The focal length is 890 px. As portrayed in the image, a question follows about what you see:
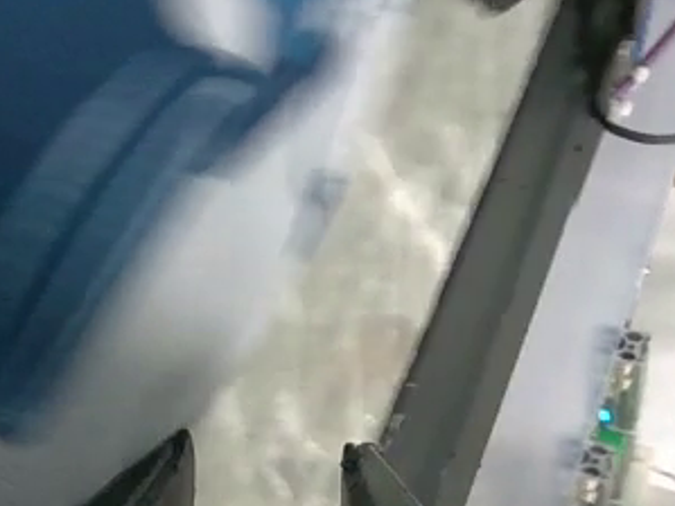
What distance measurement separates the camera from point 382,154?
229 millimetres

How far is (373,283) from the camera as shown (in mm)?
242

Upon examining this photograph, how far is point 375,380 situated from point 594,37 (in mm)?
211

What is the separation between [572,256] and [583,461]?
1.126ft

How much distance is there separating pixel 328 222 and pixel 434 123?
2.61 inches

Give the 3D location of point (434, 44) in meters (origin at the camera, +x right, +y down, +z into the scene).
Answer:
(0.026, -0.055, 0.247)

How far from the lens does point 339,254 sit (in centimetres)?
21.8

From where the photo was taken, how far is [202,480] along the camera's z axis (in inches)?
6.99

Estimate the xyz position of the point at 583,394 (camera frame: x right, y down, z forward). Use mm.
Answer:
(190, 110, 685)

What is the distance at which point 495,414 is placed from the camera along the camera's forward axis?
1.269 feet

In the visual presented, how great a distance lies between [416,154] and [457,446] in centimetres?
14.0

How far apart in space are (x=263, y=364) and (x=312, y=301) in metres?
0.024

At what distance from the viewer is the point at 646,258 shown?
902 mm

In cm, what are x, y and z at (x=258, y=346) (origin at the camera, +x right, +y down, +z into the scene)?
(-1.7, 2.0, 18.9)

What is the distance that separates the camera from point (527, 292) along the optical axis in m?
0.393

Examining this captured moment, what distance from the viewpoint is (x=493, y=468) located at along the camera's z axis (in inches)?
16.78

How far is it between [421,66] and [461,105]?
0.041 metres

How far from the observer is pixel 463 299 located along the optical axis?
317 millimetres
